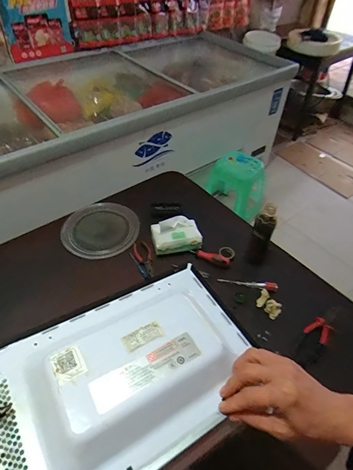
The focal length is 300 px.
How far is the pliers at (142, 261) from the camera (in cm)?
89.9
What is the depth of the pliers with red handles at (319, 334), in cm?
75.6
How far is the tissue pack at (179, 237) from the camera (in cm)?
91.1
